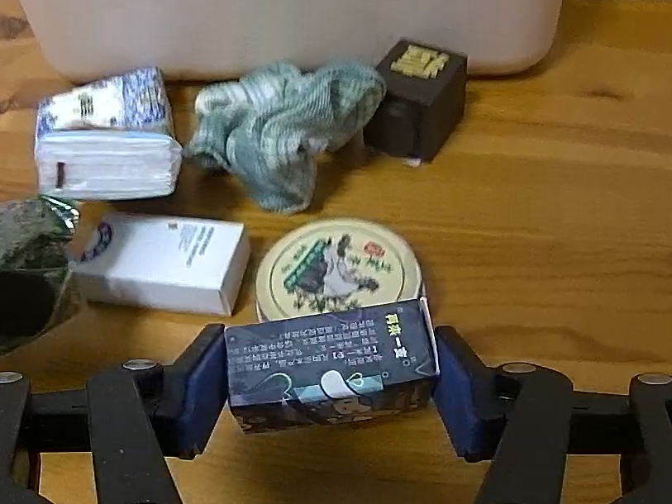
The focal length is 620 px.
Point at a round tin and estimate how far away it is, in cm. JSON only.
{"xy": [338, 267], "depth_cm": 19.6}
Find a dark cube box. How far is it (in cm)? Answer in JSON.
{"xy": [417, 106], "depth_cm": 23.8}
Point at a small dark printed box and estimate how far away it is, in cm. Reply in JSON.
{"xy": [330, 366], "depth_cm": 12.8}
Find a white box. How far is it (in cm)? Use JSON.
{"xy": [164, 263], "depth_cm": 20.7}
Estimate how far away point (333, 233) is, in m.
0.21
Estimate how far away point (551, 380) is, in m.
0.09
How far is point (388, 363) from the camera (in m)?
0.13
